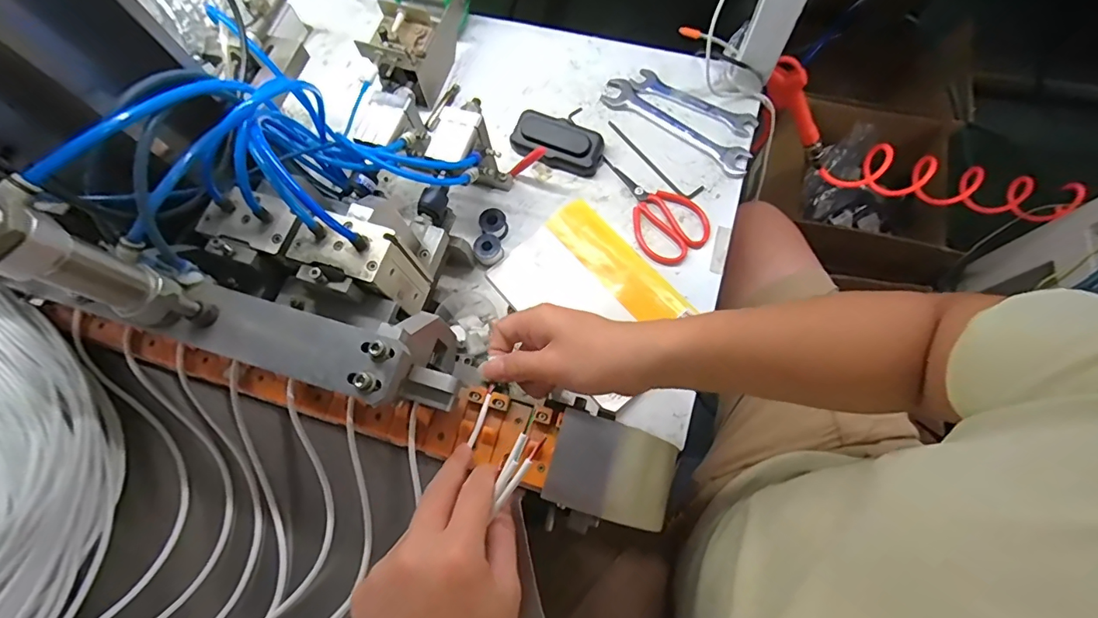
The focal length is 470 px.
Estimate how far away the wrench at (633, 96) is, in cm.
57.1
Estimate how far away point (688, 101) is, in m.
0.572
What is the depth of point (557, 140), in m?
0.539
